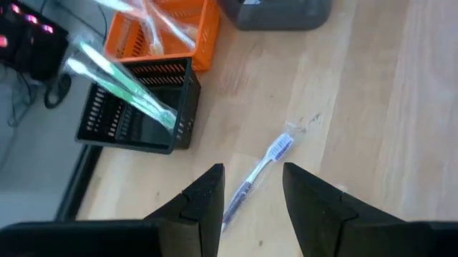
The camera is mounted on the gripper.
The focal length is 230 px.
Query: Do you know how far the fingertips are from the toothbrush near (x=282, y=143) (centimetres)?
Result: 14.3 cm
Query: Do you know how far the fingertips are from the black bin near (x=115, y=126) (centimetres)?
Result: 28.9 cm
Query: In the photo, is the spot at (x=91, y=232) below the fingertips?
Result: yes
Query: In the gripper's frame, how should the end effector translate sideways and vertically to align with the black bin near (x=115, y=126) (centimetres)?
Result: left 17.9 cm, then down 5.3 cm
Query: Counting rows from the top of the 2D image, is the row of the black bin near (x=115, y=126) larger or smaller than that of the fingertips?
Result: smaller
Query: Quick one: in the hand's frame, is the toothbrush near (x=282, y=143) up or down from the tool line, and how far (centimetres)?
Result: down 4.2 cm
